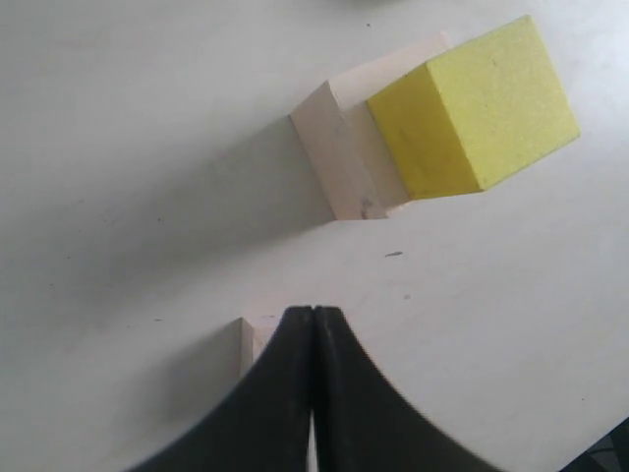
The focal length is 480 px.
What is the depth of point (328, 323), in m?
0.105
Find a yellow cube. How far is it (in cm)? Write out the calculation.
Location: (482, 110)
Edge pixels: (445, 52), (504, 178)
Apparent size = √((504 − 445)² + (178 − 52)²) = 139 px
Physical size ≈ 5.8 cm
Distance = focal length × physical size / apparent size = 480 × 5.8 / 139 = 20.0 cm
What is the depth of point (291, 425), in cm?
6.9
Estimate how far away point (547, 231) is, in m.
0.385
